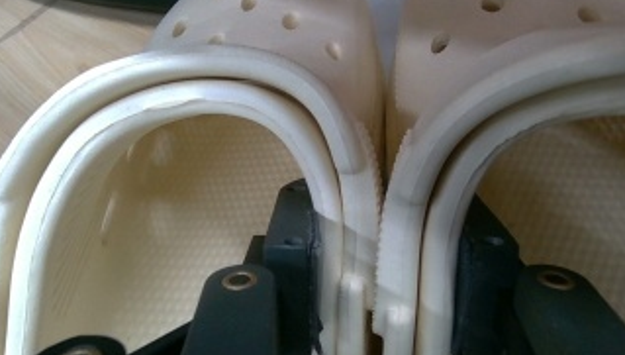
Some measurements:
Judging by eye, the spot at column 108, row 277 is 14.3 cm from the camera.
Judging by eye, the spot at column 441, row 12 is 12.0 cm from the camera.
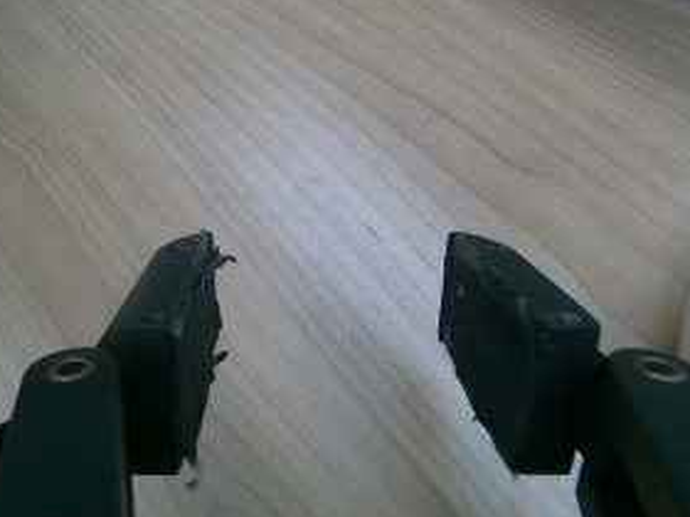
Judging by eye, the spot at column 688, row 185 is 16.3 cm from the camera.
Judging by eye, the spot at column 23, row 124 is 18.6 cm from the camera.
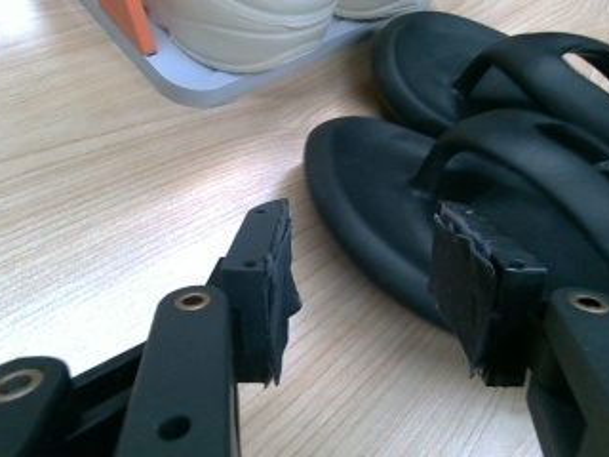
Judging by eye, the spot at column 21, row 178 is 16.9 cm from the camera.
Judging by eye, the spot at column 339, row 77 is 25.1 cm from the camera.
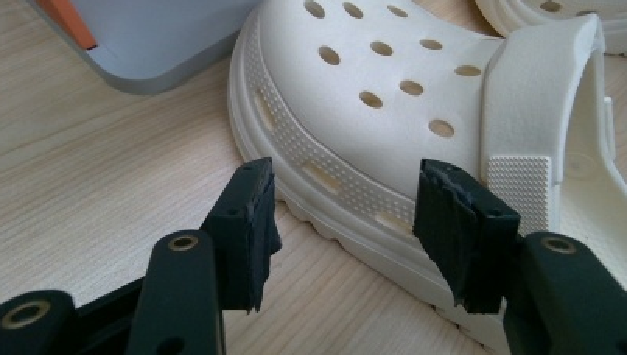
Judging by eye, the spot at column 237, row 159 is 17.3 cm from the camera.
Judging by eye, the spot at column 319, row 279 is 15.9 cm from the camera.
